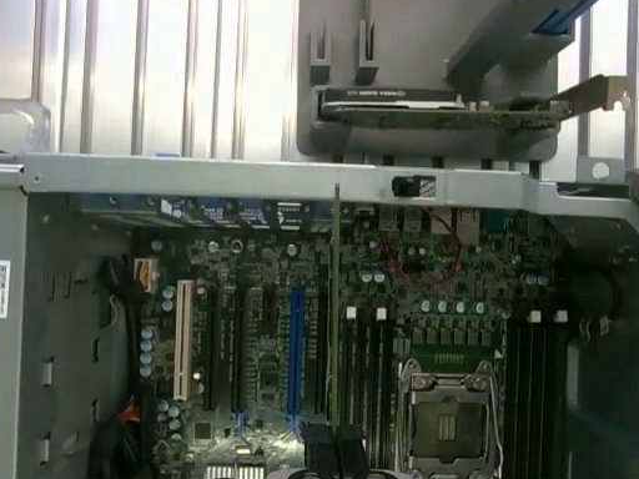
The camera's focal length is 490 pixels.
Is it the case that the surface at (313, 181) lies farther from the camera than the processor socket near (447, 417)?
no
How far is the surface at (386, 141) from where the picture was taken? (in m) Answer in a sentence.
It's about 0.388 metres away.
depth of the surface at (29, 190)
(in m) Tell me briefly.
Maybe 0.212 metres.
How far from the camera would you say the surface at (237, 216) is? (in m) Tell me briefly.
Somewhere near 0.269 metres.
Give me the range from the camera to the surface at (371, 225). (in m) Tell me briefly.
Maybe 0.368 metres.
